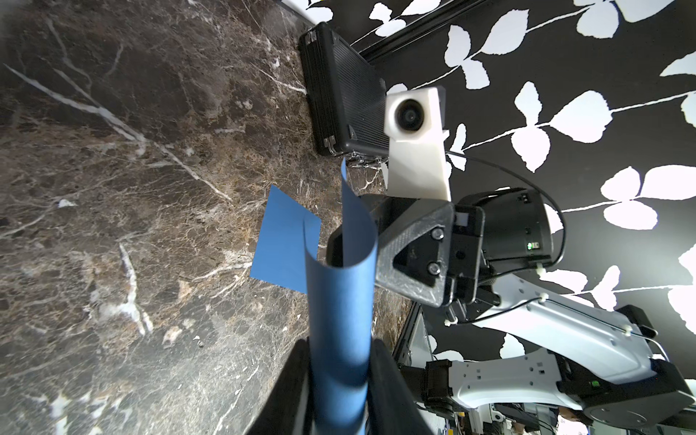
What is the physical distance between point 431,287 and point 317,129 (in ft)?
1.175

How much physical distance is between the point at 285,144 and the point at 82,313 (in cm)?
27.9

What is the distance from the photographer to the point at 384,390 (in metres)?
0.071

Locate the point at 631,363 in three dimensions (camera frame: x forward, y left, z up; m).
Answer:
(0.240, -0.286, -0.140)

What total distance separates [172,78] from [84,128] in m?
0.093

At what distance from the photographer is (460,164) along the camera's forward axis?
2.305 ft

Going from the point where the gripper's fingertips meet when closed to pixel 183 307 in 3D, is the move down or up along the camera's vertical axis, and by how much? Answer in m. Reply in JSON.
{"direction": "down", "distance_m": 0.031}

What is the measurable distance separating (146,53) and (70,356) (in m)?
0.236

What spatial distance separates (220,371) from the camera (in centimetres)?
24.0

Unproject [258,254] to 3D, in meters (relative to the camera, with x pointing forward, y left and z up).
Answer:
(0.299, 0.102, -0.049)

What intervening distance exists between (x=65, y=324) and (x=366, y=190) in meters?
0.521

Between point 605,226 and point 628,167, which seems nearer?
point 628,167

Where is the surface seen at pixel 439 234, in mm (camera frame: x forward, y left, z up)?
(145, -58, -13)

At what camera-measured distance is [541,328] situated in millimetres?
253

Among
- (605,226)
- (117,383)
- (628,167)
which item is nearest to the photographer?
(117,383)

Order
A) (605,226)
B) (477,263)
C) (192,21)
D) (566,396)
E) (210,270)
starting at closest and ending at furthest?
(477,263), (210,270), (192,21), (566,396), (605,226)

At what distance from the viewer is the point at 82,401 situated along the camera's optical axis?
16.1 cm

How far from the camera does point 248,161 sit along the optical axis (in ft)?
1.012

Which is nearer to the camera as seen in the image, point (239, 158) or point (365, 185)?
point (239, 158)

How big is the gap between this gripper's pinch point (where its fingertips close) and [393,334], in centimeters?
58.1

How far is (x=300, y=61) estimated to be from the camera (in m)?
0.442

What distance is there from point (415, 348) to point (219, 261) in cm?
65.5

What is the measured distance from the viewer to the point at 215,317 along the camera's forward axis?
244 mm

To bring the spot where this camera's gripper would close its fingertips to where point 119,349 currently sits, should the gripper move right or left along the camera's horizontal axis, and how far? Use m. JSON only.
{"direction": "left", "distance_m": 0.165}

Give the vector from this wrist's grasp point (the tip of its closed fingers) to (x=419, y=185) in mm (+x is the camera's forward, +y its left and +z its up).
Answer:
(78, -56, 68)

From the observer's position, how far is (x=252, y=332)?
0.905 feet

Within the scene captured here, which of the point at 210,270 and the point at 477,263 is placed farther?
the point at 210,270
